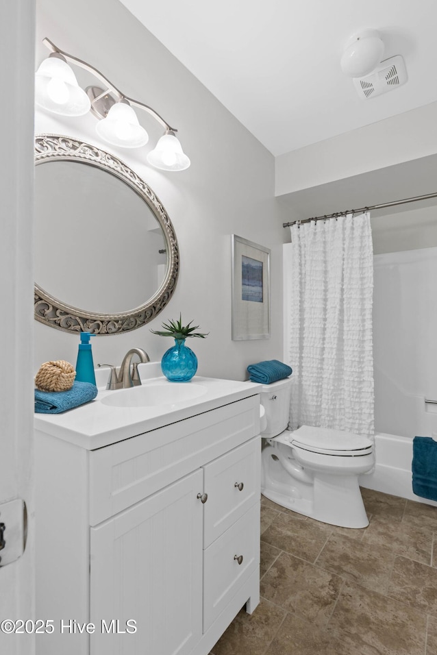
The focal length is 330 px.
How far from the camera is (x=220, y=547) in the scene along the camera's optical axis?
1.12 m

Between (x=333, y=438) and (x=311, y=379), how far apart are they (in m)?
0.53

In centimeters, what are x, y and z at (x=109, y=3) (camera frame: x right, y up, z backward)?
(-45, 132, -136)

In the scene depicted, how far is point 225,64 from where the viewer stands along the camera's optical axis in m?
1.71

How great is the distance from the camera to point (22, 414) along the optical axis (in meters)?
0.35

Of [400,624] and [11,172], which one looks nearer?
[11,172]

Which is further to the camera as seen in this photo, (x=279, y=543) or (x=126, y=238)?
(x=279, y=543)

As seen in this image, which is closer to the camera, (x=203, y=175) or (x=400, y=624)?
(x=400, y=624)

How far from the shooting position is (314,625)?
125 cm

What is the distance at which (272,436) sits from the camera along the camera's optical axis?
7.01 feet

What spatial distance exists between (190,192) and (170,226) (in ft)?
0.90

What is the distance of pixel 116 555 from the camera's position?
78 cm

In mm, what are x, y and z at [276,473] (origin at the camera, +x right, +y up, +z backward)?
(383, -964, -2207)

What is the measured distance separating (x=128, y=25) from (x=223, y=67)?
20.0 inches

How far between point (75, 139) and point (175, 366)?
94cm

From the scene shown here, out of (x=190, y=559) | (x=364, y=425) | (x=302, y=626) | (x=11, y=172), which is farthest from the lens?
(x=364, y=425)

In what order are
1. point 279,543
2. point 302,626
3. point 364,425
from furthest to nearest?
point 364,425
point 279,543
point 302,626

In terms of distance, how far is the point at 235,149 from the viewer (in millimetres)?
2116

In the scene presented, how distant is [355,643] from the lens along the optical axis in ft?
3.86

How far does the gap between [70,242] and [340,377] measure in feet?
6.40

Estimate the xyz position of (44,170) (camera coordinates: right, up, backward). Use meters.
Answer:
(-0.60, 0.54, -1.14)

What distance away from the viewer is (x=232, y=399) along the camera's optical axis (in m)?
1.15

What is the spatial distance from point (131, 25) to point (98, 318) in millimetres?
1292
